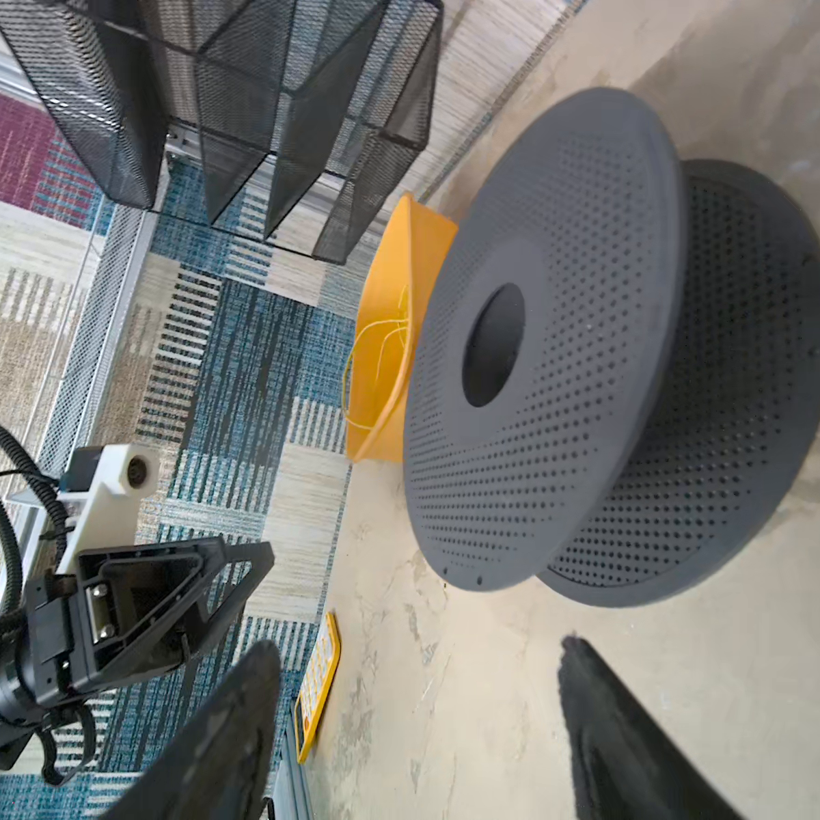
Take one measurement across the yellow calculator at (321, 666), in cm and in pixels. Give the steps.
Physical span ≈ 17.4 cm
Edges: (296, 750), (336, 618)
Apparent span = sqrt((336 - 296)^2 + (750 - 618)^2) = 138 px
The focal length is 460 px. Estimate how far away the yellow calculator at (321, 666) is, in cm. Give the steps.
Depth = focal length * physical span / apparent span = 460 * 17.4 / 138 = 58.0 cm
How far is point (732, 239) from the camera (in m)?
0.174
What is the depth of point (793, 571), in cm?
13.9
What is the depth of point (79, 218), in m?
0.648
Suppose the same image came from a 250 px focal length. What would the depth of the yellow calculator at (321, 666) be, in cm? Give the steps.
Depth = focal length * physical span / apparent span = 250 * 17.4 / 138 = 31.5 cm
